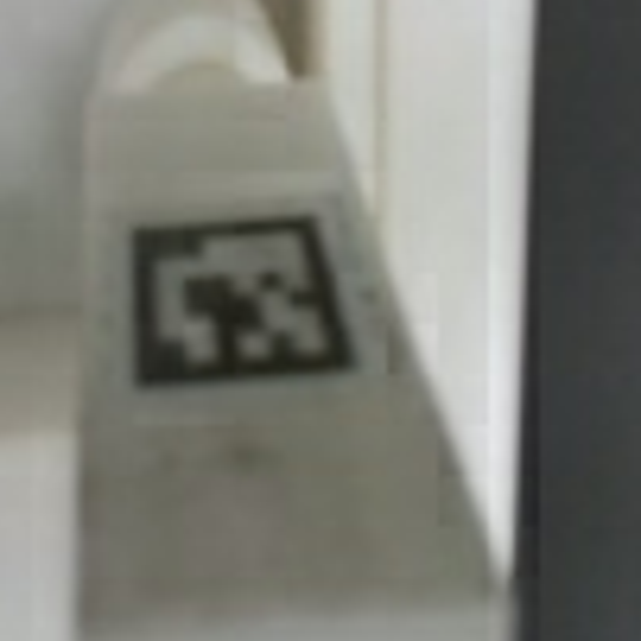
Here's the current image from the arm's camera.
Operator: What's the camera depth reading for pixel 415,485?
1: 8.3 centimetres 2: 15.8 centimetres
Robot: 1
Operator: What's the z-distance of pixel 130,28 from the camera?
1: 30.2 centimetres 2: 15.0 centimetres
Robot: 2
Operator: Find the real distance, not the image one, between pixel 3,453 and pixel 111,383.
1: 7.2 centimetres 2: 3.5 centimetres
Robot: 1
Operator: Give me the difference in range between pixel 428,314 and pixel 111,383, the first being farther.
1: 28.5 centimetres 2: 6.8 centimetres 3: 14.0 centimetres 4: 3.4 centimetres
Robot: 2
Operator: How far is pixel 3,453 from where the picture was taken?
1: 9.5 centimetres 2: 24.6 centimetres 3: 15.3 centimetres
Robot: 3
